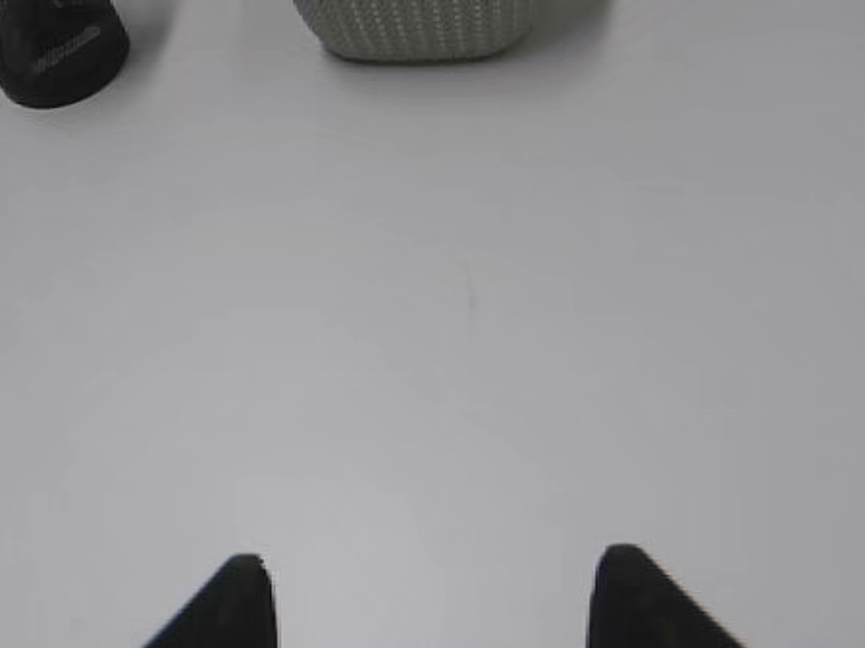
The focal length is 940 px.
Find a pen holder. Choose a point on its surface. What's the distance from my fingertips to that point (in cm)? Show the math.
Where the fingertips would meet: at (434, 624), depth ≈ 12.1 cm
Pen holder: at (424, 39), depth ≈ 48.8 cm
Ahead = object depth − fingertip depth = 48.8 − 12.1 = 36.7 cm
Right of the fingertips ≈ -0.8 cm
Down from the fingertips ≈ -22.4 cm
Total distance = √(ahead² + right² + down²) = √(36.7² + (-0.8)² + (-22.4)²) = 43.0 cm
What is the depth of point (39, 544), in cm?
39.6
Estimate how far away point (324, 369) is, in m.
0.419
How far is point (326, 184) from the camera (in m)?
0.475
